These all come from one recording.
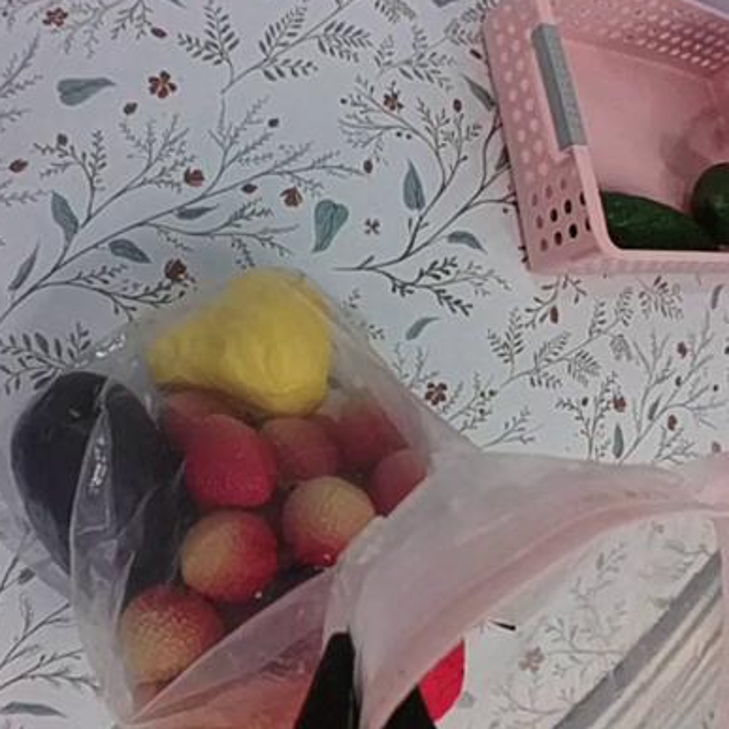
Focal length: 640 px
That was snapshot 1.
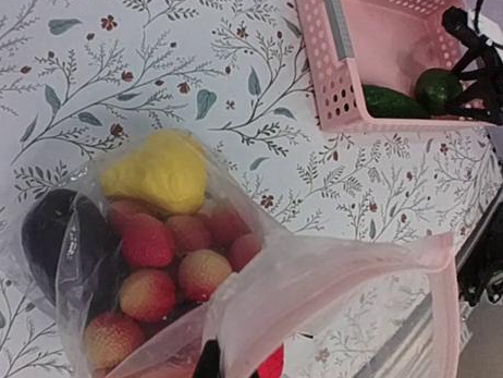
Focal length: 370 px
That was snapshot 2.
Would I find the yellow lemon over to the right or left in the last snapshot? left
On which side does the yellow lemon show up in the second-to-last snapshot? left
